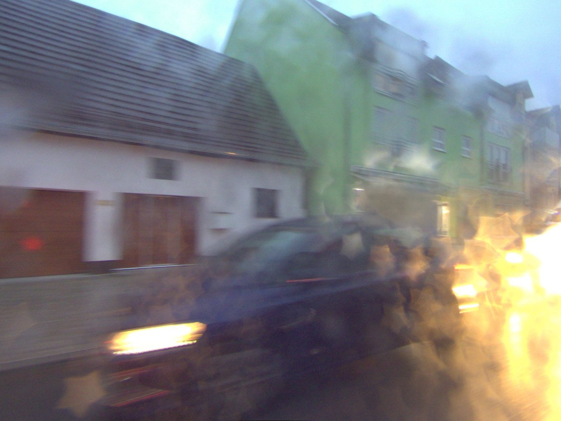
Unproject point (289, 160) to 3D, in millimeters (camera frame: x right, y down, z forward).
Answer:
(323, -1815, 12987)

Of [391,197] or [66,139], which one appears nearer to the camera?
[66,139]

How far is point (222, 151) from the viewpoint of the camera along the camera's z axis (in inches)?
443

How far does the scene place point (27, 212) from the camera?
8355mm

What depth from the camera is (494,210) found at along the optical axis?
19530mm

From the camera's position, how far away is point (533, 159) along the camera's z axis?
27.9m

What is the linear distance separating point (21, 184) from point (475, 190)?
19.5 meters

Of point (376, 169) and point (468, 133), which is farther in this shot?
point (468, 133)

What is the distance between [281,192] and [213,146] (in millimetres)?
3172

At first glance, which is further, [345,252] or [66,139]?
[66,139]

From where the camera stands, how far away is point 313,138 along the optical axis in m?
13.6

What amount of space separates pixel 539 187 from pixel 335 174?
2365cm

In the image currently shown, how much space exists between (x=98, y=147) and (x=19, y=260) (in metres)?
3.24

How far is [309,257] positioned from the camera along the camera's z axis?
396 cm

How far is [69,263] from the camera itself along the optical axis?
29.1 ft

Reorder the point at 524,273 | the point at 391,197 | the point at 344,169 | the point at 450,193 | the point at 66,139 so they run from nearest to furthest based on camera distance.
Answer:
the point at 524,273 < the point at 66,139 < the point at 344,169 < the point at 391,197 < the point at 450,193

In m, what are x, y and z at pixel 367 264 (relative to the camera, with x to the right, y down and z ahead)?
(0.88, 0.52, 3.51)

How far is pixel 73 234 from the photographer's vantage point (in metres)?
8.94

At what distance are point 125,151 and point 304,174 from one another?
6785mm

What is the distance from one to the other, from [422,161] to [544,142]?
1634cm

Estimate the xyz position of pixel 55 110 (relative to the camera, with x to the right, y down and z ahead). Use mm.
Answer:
(-5548, -2361, 8456)

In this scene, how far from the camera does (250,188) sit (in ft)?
39.1

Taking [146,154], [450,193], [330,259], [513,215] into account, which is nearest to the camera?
[330,259]
